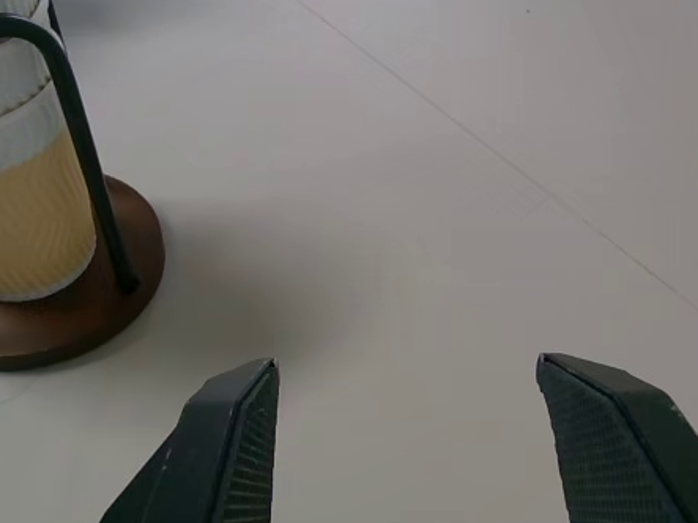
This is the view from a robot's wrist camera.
Question: From where this photo was taken, how far away is the surface at (583, 400)?
Answer: 0.084 metres.

Question: Looking at this photo, what's the depth of the surface at (224, 474)?
Answer: 0.067 metres.

Question: Depth order question: does the surface at (57, 150) come after the surface at (695, 482) going away from the camera? Return a boolean.
Answer: True

Question: Now find how far the surface at (254, 159) is from the surface at (613, 413).
Answer: 0.255 metres.

Question: What is the true 3D distance from the surface at (583, 400) to the surface at (224, 474)?
Answer: 0.049 metres.

Question: How far is it from the surface at (142, 282) over to the surface at (695, 482)?
Answer: 0.224 metres.

